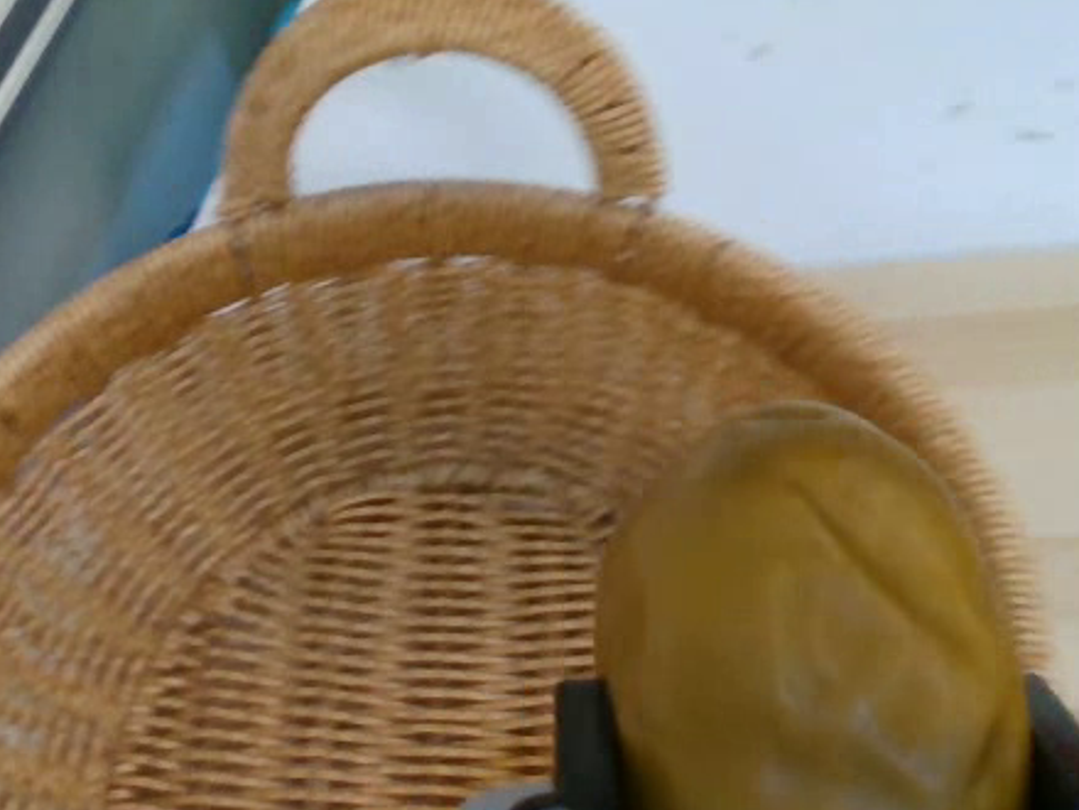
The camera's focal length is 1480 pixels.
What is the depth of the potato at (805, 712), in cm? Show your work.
Physical size: about 4.5 cm
Edges: (632, 768), (1015, 646)
Size in the image = sqrt((1015 - 632)^2 + (768 - 646)^2) = 402 px
Distance = focal length * physical size / size in the image = 1480 * 4.5 / 402 = 16.6 cm
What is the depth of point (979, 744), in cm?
15.6
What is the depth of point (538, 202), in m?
0.359
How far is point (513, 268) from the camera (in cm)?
37.7
